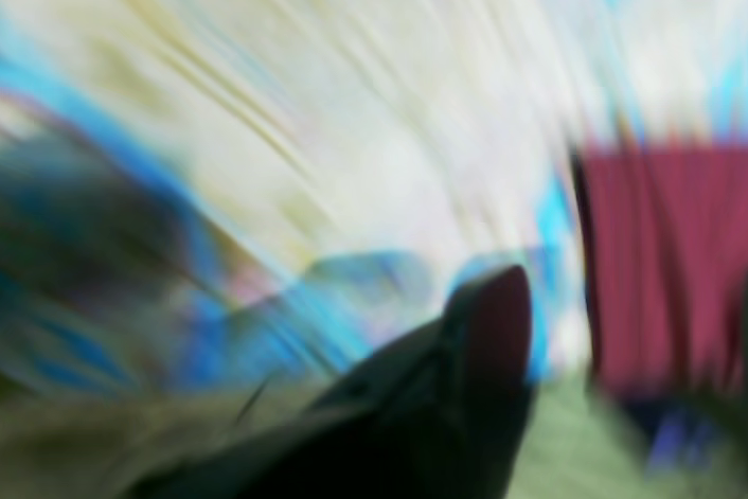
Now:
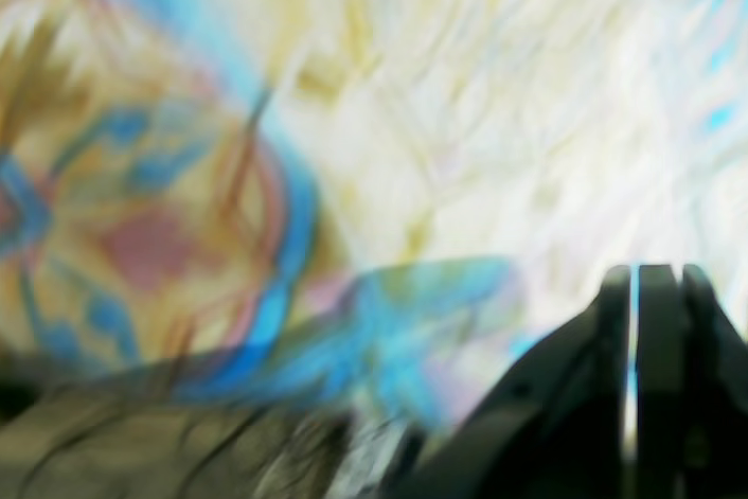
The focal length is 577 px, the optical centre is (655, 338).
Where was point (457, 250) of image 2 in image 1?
[360, 229]
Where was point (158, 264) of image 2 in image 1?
[105, 301]
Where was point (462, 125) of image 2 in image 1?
[324, 114]
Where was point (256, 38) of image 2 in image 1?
[105, 95]
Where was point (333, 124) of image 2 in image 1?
[201, 149]
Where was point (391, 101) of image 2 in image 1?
[246, 112]
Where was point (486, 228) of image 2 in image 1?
[382, 202]
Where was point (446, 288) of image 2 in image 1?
[361, 270]
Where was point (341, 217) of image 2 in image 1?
[240, 227]
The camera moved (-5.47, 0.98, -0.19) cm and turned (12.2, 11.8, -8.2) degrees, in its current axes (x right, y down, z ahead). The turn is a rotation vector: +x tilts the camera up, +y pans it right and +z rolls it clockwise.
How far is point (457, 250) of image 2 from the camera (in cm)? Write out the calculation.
Same point in image 1: (360, 229)
Lens distortion: small
With the camera's turn undone = (360, 229) rotated by (-12.2, -11.8, 8.2) degrees = (214, 293)
Parallax in x = 214 − 457 = -243 px
Pixels from centre = 214 − 655 = -441 px
Depth = (focal length × move right − pixels from centre × move ahead) ÷ parallax = (577 × (-5.47) − (-441) × (-0.19)) ÷ (-243) = (-3156.19 − 83.79) ÷ (-243) = -3239.98 ÷ (-243) = 13.3 cm
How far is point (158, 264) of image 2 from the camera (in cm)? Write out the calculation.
Same point in image 1: (105, 301)
Lens distortion: too large to triangulate
Depth by eye ≈ 9.9 cm
